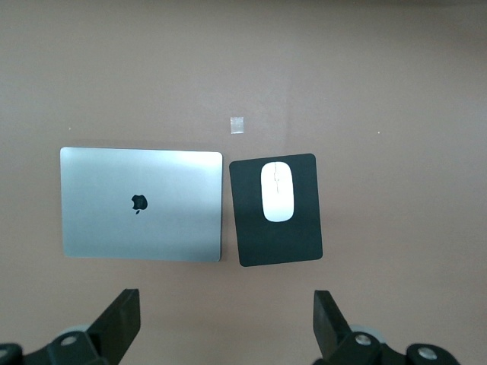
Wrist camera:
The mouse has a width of 5.9 centimetres.
